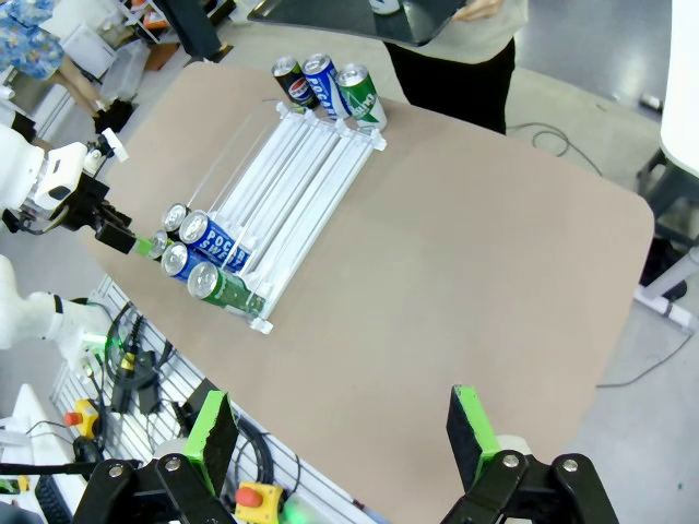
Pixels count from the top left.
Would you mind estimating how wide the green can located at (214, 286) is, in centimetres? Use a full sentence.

To grasp the green can located at (214, 286), the gripper must open about 4.6 cm.

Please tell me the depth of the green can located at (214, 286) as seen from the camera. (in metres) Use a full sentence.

The distance from the camera to the green can located at (214, 286) is 0.508 m.

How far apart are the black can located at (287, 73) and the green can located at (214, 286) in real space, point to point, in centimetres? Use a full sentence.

The estimated distance from the green can located at (214, 286) to the black can located at (287, 73) is 40.1 cm.

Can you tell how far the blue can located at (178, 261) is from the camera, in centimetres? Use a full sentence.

The camera is separated from the blue can located at (178, 261) by 54.0 cm.

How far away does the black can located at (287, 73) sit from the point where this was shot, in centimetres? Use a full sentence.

Looking through the camera, the black can located at (287, 73) is about 64.2 cm away.

